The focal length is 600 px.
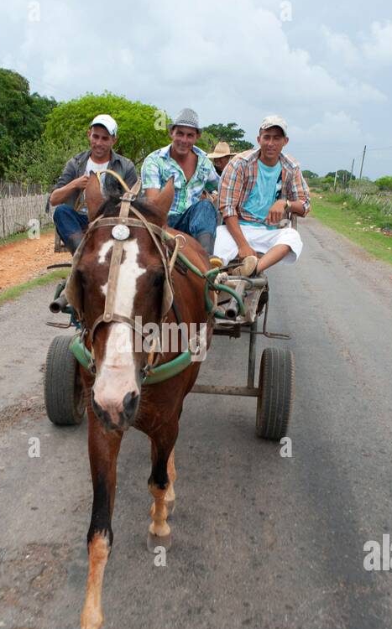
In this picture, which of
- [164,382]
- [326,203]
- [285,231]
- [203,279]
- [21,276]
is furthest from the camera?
[326,203]

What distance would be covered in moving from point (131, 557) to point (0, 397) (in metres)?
2.70

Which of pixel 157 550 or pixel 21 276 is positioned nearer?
pixel 157 550

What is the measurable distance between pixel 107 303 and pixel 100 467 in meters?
0.87

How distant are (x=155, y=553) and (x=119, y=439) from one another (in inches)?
36.5

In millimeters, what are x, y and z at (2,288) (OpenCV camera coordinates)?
(-3655, -472, 11180)

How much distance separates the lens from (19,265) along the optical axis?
14430 millimetres

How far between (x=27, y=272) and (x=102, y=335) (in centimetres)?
1127

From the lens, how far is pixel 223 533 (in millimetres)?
3597

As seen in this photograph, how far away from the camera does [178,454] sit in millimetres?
4637

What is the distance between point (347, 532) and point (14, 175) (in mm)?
26526

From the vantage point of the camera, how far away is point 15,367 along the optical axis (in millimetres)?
6336

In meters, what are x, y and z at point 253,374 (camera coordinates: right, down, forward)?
(0.47, 0.50, 4.89)

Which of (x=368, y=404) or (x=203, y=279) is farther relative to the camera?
(x=368, y=404)

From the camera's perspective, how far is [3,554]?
3.20 metres

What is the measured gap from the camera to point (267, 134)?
17.2 feet

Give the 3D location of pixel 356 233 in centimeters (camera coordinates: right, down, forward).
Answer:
(651, -323, 2530)

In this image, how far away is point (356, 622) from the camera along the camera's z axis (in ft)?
9.52

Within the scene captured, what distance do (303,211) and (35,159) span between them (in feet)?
81.6

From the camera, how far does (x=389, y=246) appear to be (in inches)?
843

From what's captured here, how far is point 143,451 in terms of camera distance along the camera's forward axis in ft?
15.1

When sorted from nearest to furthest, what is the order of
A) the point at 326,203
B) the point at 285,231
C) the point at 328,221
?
the point at 285,231 < the point at 328,221 < the point at 326,203

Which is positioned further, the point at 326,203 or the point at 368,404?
the point at 326,203
